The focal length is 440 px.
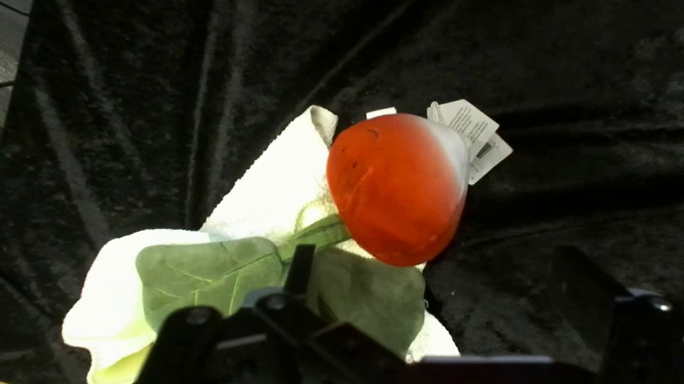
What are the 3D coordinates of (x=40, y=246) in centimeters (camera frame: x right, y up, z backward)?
(-24.9, -4.5, -36.8)

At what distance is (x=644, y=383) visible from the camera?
0.254ft

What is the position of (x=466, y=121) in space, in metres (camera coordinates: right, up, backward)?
(0.075, 0.043, -0.264)

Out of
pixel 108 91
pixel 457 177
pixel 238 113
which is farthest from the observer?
pixel 108 91

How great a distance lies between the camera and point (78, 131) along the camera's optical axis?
0.338m

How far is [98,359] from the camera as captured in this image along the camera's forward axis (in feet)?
0.855

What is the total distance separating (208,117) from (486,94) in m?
0.185

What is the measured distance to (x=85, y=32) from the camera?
320 mm

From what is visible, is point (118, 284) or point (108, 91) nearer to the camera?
point (118, 284)

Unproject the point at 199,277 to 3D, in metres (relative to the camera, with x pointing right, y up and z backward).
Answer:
(-0.073, -0.044, -0.225)

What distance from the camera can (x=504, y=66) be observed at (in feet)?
0.832

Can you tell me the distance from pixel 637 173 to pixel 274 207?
0.212 meters

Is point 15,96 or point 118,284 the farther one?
point 15,96

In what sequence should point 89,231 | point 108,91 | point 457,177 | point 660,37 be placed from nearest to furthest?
point 457,177, point 660,37, point 108,91, point 89,231

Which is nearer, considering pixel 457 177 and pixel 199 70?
pixel 457 177

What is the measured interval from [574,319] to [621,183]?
0.146 m

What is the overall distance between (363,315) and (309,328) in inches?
5.87

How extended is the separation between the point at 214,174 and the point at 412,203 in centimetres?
17.3

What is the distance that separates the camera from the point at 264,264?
0.222 m

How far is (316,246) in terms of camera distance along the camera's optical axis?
23.4cm

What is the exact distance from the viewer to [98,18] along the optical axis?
315 mm

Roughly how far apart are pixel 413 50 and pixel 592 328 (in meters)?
0.188

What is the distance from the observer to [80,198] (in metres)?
0.350
